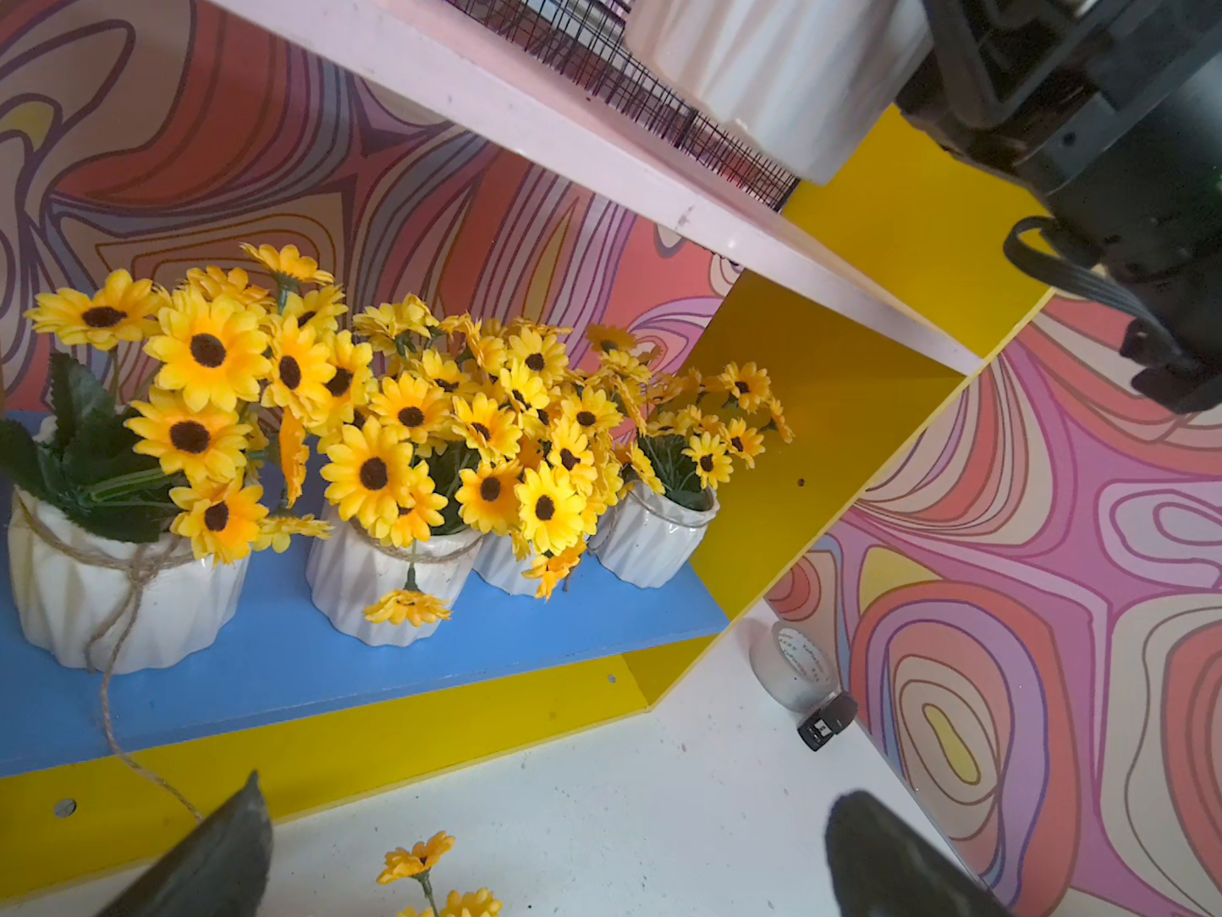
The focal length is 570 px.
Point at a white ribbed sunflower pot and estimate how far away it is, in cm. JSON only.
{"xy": [352, 569], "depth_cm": 29.2}
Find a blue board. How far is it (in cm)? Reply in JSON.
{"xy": [279, 668], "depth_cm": 28.9}
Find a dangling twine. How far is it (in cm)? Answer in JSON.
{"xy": [143, 569], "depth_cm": 22.0}
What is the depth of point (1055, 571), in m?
0.644
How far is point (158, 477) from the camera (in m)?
0.212
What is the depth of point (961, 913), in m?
0.068
